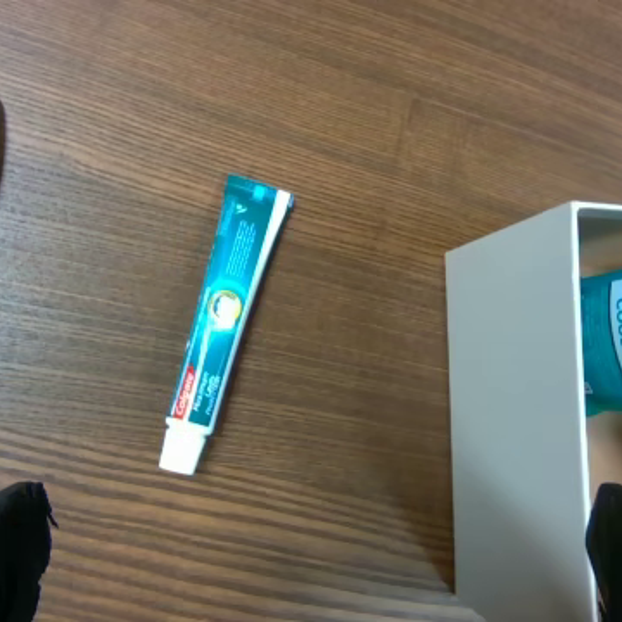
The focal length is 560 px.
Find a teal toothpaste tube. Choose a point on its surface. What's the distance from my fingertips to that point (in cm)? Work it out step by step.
Where the fingertips would meet: pixel (317, 511), depth ≈ 9.5 cm
Teal toothpaste tube: pixel (254, 204), depth ≈ 27.6 cm
Forward = object depth − fingertip depth = 27.6 − 9.5 = 18.1 cm
Right of the fingertips ≈ -3.2 cm
Down from the fingertips ≈ -8.7 cm
Total distance = √(forward² + right² + down²) = √(18.1² + (-3.2)² + (-8.7)²) = 20.3 cm
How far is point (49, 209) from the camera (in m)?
0.257
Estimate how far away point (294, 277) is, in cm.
28.6
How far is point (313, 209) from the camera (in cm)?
29.4
